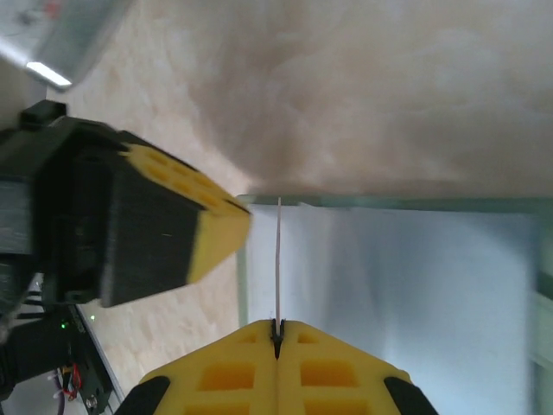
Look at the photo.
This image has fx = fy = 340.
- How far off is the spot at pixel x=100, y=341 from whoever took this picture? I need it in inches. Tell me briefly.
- The spot at pixel x=100, y=341 is at a depth of 14.9 inches.
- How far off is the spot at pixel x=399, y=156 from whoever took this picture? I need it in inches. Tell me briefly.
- The spot at pixel x=399, y=156 is at a depth of 5.8 inches.
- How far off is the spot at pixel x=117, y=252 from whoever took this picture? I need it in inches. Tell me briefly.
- The spot at pixel x=117, y=252 is at a depth of 4.9 inches.
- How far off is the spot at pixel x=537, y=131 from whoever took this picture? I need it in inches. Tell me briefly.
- The spot at pixel x=537, y=131 is at a depth of 4.6 inches.
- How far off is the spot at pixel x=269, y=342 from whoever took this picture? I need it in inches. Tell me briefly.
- The spot at pixel x=269, y=342 is at a depth of 3.0 inches.
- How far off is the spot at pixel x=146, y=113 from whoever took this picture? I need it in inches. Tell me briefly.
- The spot at pixel x=146, y=113 is at a depth of 11.0 inches.
